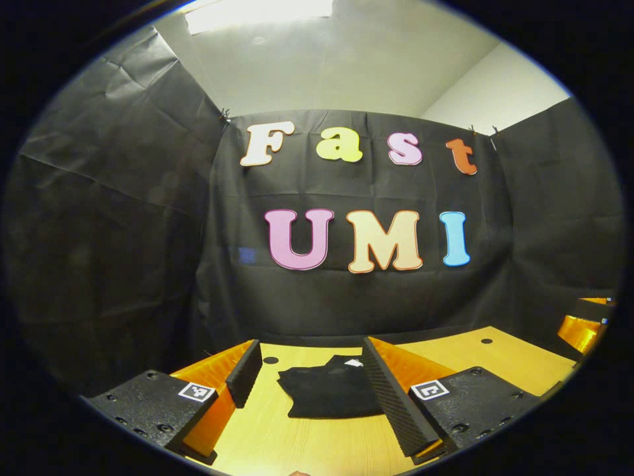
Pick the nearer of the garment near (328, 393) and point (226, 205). From the camera's viewpoint, the closer of the garment near (328, 393) and point (226, 205) is the garment near (328, 393).
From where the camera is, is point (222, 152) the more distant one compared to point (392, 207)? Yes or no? Yes
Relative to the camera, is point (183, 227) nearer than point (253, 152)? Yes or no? Yes
